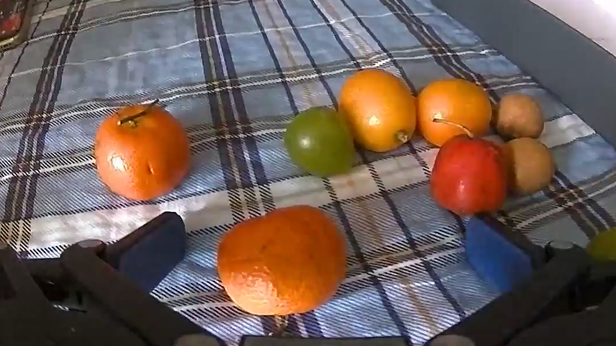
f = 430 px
If the arm picks up objects in order from the left of the image to the right, which does it grab first, the rough orange at pixel (280, 261) or the red fruit at pixel (470, 175)? -> the rough orange
If the green fruit at pixel (319, 138) were pushed toward the right edge of the photo, would it get horizontally farther from the red fruit at pixel (470, 175)? -> no
Lowering the maximum range of a depth filter until one of the green fruit at pixel (319, 138) or the rough orange at pixel (280, 261) is dropped, which goes first? -> the green fruit
Trimming the image from the top edge downward, which of the green fruit at pixel (319, 138) or the rough orange at pixel (280, 261) stays visible longer? -> the rough orange
Reading the picture as a north-up map, is the rough orange at pixel (280, 261) further south than the green fruit at pixel (319, 138)? -> yes
